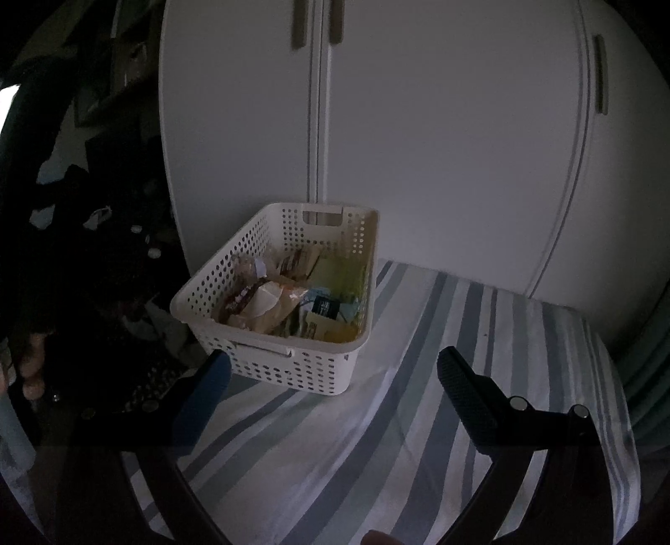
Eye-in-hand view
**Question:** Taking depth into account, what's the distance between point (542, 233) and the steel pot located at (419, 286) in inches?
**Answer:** There isn't a steel pot in this view.

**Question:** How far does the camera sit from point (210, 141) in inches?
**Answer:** That's 15.9 inches.

